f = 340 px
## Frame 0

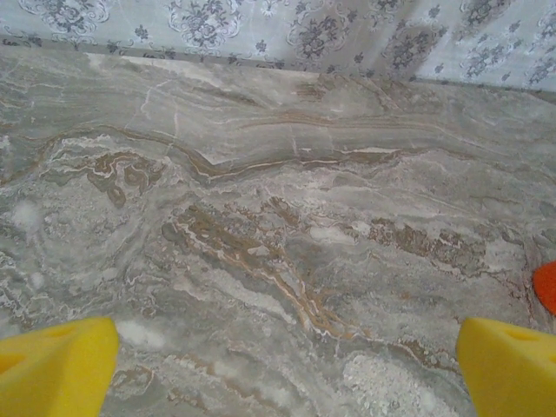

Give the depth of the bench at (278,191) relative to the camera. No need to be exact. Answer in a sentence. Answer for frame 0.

The camera's distance to the bench at (278,191) comes out to 289 mm.

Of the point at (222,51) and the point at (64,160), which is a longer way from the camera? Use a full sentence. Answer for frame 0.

Out of the point at (222,51) and the point at (64,160), the one further from the camera is the point at (222,51).

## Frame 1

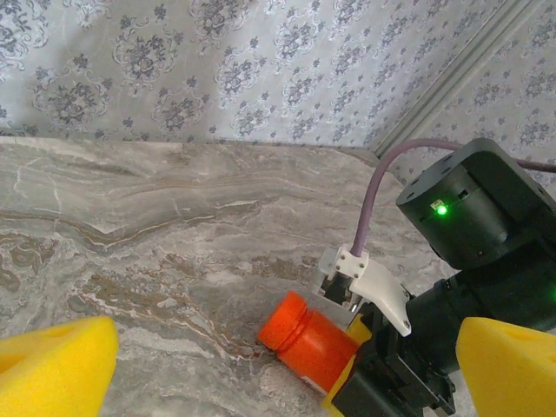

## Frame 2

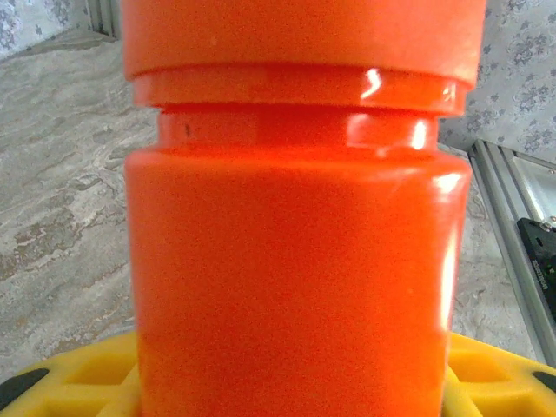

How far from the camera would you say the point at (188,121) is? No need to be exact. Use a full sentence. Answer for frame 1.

In camera coordinates, the point at (188,121) has a depth of 440 mm.

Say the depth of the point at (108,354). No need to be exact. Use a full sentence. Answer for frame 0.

The distance from the camera to the point at (108,354) is 89 mm.

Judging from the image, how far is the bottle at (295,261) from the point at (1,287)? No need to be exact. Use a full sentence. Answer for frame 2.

The segment joining the bottle at (295,261) and the point at (1,287) has a length of 313 mm.

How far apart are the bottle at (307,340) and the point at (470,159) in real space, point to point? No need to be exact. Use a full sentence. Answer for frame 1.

The straight-line distance between the bottle at (307,340) and the point at (470,159) is 181 mm.

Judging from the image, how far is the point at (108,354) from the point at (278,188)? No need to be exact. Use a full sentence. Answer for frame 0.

In the real scene, the point at (108,354) and the point at (278,188) are separated by 213 mm, point to point.

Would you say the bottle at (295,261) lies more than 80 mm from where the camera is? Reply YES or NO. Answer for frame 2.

NO

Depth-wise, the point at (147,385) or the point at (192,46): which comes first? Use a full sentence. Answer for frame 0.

Checking the point at (147,385) against the point at (192,46), the one with less depth is the point at (147,385).

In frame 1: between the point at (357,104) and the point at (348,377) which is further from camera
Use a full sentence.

Between the point at (348,377) and the point at (357,104), the one that lies farther from the camera is the point at (357,104).

